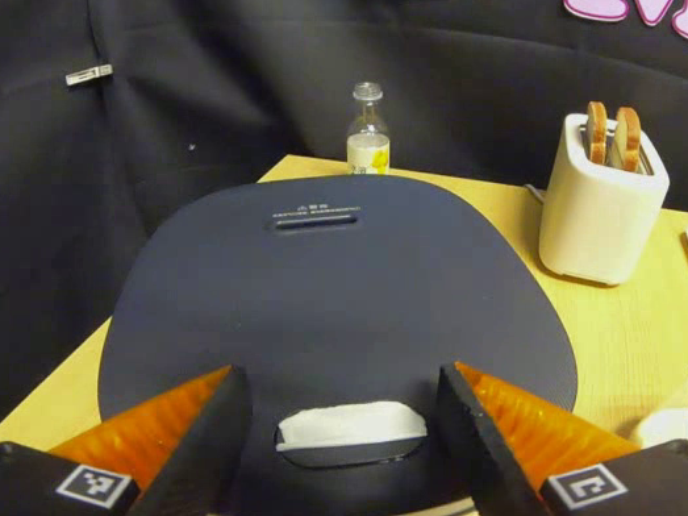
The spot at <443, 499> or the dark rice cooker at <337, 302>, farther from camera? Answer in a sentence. Given the spot at <443, 499> and the dark rice cooker at <337, 302>, the farther one from the lens is the dark rice cooker at <337, 302>.
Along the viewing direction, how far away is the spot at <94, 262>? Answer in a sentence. Judging by eye, the spot at <94, 262> is 81.0 centimeters from the camera.
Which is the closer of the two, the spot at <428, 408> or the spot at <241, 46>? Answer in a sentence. Of the spot at <241, 46> and the spot at <428, 408>, the one nearer the lens is the spot at <428, 408>.
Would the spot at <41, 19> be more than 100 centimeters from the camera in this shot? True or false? False
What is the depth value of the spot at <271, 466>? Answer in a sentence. The distance from the camera to the spot at <271, 466> comes out to 14.0 centimeters.
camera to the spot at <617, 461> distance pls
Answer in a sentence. The range from the camera to the spot at <617, 461> is 7.4 centimeters.
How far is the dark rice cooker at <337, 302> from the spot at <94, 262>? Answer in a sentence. The segment joining the dark rice cooker at <337, 302> and the spot at <94, 262> has a length of 81.8 centimeters.
